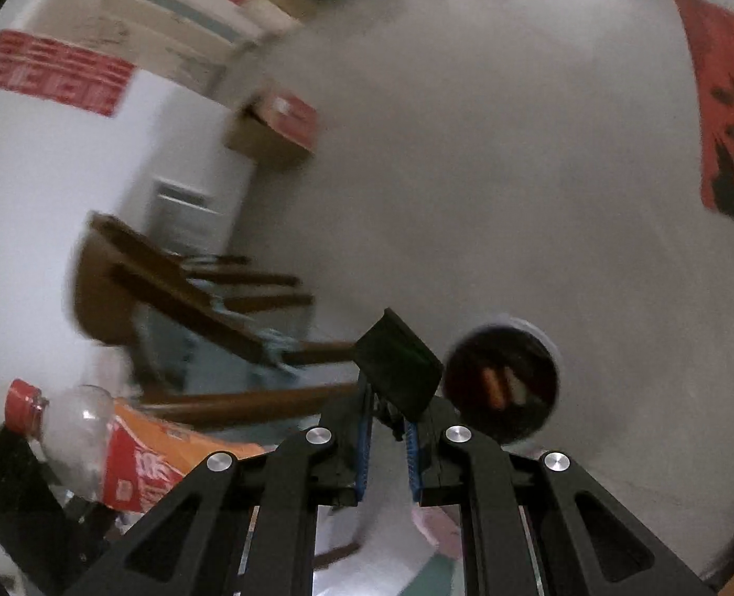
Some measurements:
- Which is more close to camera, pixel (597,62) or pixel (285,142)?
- pixel (597,62)
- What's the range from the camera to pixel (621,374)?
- 54.1 cm
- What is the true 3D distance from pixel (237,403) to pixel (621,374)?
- 76.8 cm
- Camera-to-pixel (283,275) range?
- 122.9 cm
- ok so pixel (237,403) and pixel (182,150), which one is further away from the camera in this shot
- pixel (182,150)
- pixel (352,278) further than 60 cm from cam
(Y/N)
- Y
